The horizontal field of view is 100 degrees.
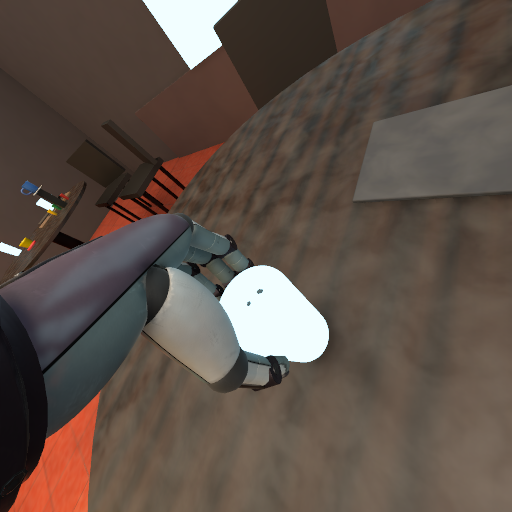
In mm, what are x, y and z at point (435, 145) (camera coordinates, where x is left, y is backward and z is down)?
(-200, -238, -123)

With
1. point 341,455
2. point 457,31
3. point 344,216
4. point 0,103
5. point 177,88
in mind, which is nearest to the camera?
point 341,455

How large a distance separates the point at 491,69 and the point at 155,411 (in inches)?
23.35

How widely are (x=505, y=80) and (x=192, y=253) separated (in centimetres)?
38.3

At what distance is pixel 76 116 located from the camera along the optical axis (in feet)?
10.33

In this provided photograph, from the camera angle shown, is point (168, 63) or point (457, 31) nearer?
point (457, 31)

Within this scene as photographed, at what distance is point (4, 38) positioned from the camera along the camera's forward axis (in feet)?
7.63

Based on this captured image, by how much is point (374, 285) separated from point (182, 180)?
9.293 ft

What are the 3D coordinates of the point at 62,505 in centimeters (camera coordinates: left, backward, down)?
(118.9, -130.8, 153.3)

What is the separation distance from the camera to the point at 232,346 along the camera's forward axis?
96 mm

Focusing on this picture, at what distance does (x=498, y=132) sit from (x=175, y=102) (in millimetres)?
2746

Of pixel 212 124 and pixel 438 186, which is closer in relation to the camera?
pixel 438 186

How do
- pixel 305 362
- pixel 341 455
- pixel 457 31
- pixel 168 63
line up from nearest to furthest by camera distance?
pixel 341 455, pixel 305 362, pixel 457 31, pixel 168 63

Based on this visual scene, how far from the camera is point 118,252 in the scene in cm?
7.2

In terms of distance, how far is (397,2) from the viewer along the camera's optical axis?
1.13 meters

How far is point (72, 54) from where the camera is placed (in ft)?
7.21

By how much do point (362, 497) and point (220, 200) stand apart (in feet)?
1.43

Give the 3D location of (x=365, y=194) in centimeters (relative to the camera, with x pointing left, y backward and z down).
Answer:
(-13.2, -25.7, -7.4)

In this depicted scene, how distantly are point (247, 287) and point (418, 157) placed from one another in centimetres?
24.4

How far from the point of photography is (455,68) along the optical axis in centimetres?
27.8

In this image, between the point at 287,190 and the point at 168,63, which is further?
the point at 168,63

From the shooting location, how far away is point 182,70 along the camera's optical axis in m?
1.93

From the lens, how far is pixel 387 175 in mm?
253
